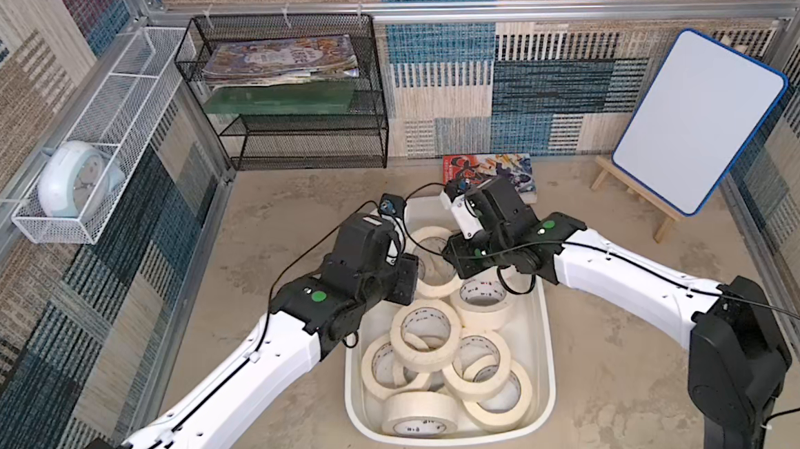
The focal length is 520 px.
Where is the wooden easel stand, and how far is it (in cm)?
(623, 179), 108.8 cm
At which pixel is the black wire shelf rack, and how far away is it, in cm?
(307, 86), 82.9 cm
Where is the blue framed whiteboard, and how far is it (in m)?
(703, 98), 0.877 m
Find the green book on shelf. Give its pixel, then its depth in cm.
(319, 96), 104.1 cm
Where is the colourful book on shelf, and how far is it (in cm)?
(318, 56), 87.8 cm
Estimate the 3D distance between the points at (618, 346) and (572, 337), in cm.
8.3
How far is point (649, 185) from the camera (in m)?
1.064
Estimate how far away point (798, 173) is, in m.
1.020
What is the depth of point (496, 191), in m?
0.682
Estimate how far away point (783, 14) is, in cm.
97.3
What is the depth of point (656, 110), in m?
1.049
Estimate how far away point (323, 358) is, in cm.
56.4
